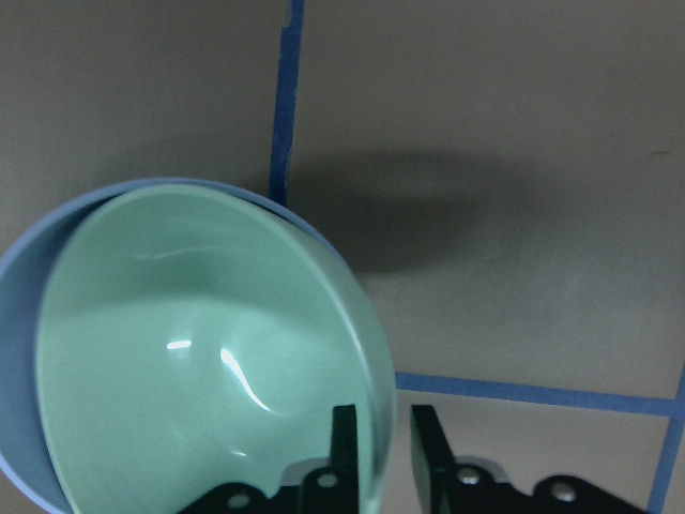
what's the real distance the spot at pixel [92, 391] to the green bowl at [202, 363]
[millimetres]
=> Roughly 49 mm.
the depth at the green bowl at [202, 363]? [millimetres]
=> Roughly 244 mm.
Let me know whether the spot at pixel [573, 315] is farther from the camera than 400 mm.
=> No.
